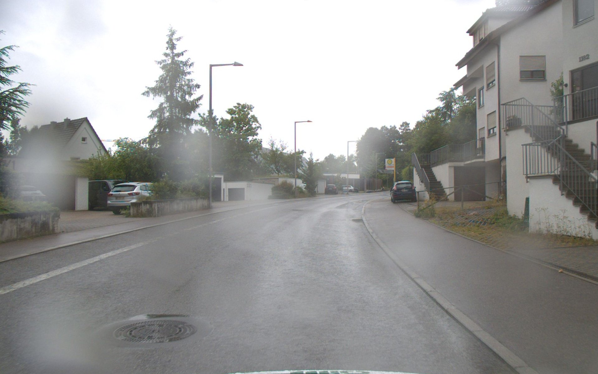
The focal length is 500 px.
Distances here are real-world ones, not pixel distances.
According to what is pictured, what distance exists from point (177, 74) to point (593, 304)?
2774 centimetres

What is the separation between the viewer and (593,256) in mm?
9765

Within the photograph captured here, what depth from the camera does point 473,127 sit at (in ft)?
141

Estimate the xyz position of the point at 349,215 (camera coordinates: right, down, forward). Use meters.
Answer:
(2.38, 1.59, 26.44)

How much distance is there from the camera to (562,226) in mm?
13327

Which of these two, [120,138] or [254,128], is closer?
[120,138]

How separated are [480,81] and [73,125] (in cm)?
4214

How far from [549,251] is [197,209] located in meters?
20.1

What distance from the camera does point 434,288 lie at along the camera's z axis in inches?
299

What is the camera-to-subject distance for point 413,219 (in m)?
21.4

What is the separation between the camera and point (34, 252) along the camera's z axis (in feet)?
35.3

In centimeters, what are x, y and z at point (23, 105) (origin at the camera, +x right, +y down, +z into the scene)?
(-1255, -335, 2251)

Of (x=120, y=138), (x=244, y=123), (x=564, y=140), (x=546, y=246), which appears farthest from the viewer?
(x=244, y=123)

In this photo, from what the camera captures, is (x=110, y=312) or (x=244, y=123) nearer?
(x=110, y=312)

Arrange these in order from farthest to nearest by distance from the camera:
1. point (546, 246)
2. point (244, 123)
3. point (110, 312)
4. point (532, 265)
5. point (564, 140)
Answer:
point (244, 123) > point (564, 140) > point (546, 246) > point (532, 265) > point (110, 312)

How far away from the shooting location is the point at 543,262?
9.23m

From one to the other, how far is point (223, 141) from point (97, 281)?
2231 inches

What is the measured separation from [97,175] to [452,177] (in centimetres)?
2514

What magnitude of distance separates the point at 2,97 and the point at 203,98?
1064 cm

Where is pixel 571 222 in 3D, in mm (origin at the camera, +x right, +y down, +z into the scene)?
(7018, 976, 13204)

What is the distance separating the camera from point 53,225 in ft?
45.5

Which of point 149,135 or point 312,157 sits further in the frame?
point 312,157

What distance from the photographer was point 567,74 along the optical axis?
18726mm
